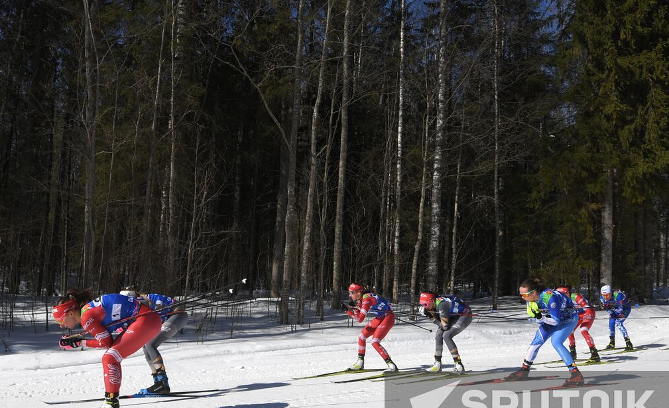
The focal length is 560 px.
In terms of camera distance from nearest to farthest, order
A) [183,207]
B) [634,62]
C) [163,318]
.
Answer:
[163,318] → [183,207] → [634,62]

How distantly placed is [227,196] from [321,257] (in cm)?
1359

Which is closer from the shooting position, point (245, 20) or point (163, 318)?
point (163, 318)

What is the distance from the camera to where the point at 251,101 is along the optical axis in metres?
29.4

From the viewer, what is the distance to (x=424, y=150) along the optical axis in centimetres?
2366

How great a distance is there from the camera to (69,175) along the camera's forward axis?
97.0 ft

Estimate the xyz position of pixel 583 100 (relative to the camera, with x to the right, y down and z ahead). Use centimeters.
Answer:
(1023, -425, 2301)

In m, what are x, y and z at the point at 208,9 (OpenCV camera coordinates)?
(-4.49, -6.93, 20.54)

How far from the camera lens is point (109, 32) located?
19864 millimetres

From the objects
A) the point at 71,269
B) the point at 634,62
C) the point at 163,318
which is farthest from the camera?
the point at 71,269

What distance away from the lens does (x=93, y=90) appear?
674 inches

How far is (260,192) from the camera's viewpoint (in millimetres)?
32720

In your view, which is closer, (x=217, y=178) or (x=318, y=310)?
(x=318, y=310)

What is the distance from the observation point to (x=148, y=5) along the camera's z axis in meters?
20.8

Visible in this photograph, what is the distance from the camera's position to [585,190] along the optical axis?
925 inches

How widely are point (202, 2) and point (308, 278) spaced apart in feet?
34.3

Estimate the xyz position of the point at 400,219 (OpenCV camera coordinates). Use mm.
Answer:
(2624, 616, 22345)

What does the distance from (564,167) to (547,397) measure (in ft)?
55.6

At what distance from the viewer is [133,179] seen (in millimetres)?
17975

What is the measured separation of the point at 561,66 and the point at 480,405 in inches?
768

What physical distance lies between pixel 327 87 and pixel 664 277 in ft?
107

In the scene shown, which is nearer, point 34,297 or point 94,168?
point 94,168

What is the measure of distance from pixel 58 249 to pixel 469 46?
22845 mm
